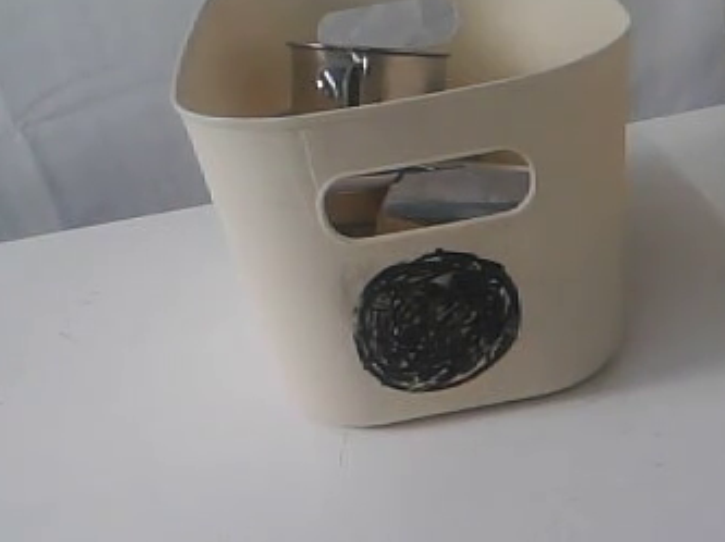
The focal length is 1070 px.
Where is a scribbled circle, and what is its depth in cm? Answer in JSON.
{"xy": [438, 314], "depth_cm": 43.3}
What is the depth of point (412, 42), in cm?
64.6
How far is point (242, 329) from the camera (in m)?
0.572
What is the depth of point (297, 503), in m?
0.441
